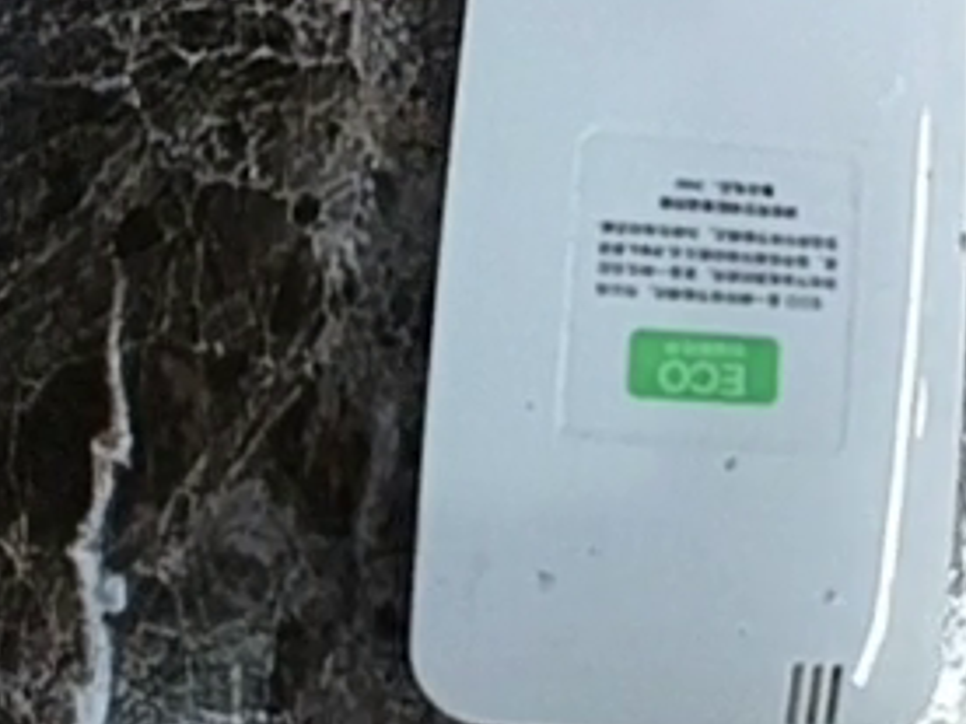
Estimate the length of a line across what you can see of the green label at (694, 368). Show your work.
Physical span ~ 1.5 cm
Opposite edges: (627, 365), (777, 373)
Span in pixels = sqrt((777 - 627)**2 + (373 - 365)**2) = 150 px
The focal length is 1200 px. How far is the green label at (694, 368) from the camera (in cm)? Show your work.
Depth = focal length * physical span / span in pixels = 1200 * 1.5 / 150 = 12.0 cm
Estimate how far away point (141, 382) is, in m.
0.133
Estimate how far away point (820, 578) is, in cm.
12.0
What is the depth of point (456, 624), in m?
0.117
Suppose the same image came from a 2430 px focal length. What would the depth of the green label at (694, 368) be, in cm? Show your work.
Depth = focal length * physical span / span in pixels = 2430 * 1.5 / 150 = 24.3 cm
